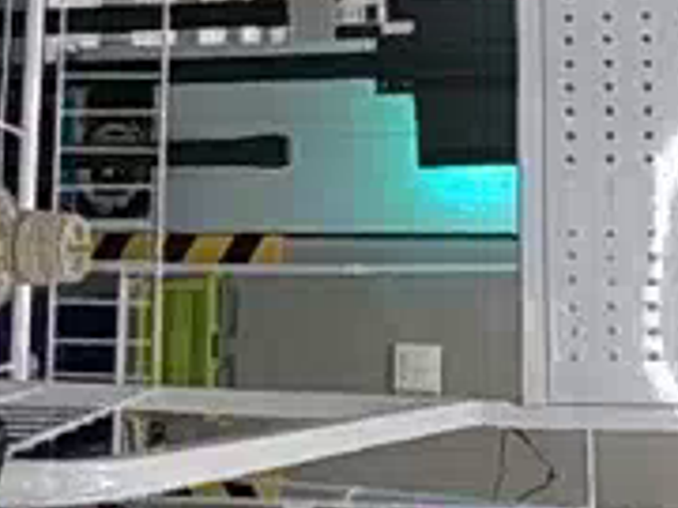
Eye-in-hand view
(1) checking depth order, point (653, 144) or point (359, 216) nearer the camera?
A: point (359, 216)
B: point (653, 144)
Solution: B
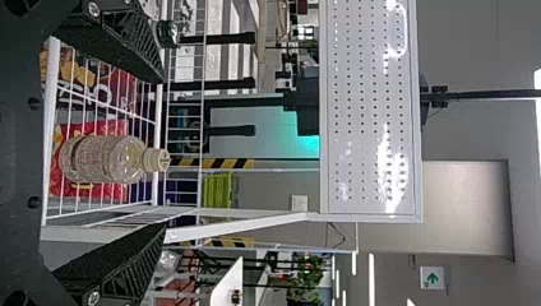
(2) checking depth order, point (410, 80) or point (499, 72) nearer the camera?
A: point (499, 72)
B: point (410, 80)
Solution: B
